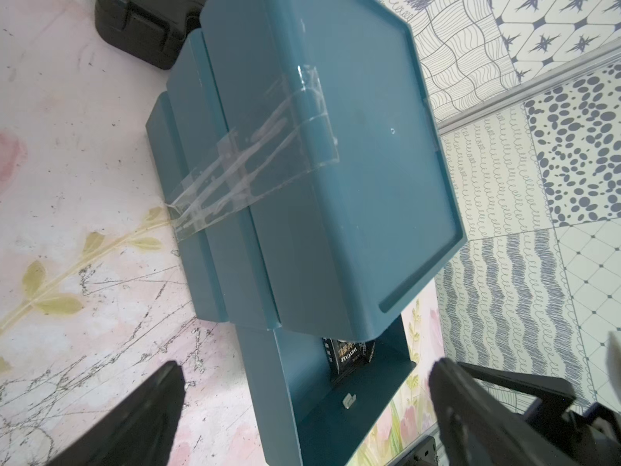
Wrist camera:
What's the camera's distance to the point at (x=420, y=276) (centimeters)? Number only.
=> 17.5
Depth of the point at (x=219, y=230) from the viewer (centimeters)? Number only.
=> 20.3
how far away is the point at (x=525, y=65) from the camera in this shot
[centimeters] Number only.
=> 61.3
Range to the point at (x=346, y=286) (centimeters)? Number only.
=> 12.9
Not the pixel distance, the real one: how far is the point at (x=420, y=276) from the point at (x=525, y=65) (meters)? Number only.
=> 0.736
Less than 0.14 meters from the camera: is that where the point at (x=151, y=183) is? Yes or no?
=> no
